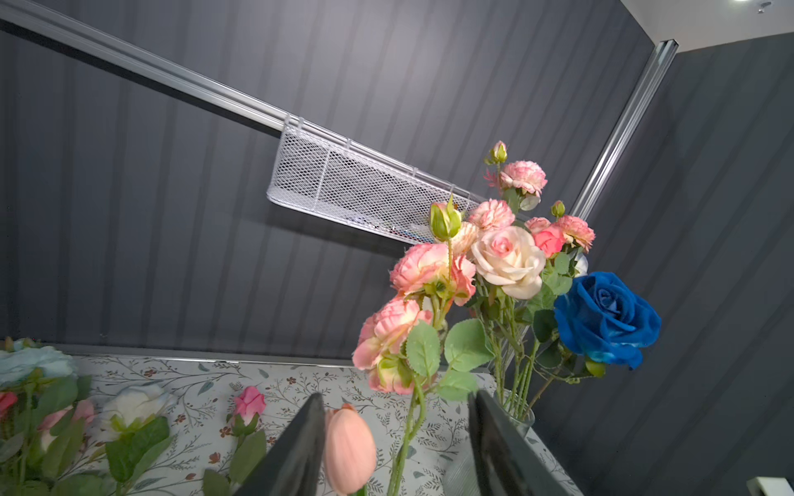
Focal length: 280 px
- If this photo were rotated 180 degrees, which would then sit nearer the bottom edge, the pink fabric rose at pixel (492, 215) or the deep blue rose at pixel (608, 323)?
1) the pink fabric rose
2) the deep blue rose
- 1
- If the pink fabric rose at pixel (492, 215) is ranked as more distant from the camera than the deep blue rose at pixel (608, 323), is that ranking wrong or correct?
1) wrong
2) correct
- 2
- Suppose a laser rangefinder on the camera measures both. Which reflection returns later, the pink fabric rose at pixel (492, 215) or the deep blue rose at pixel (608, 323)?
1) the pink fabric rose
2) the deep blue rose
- 1
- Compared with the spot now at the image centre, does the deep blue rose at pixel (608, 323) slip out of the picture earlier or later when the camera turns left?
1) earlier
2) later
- 1
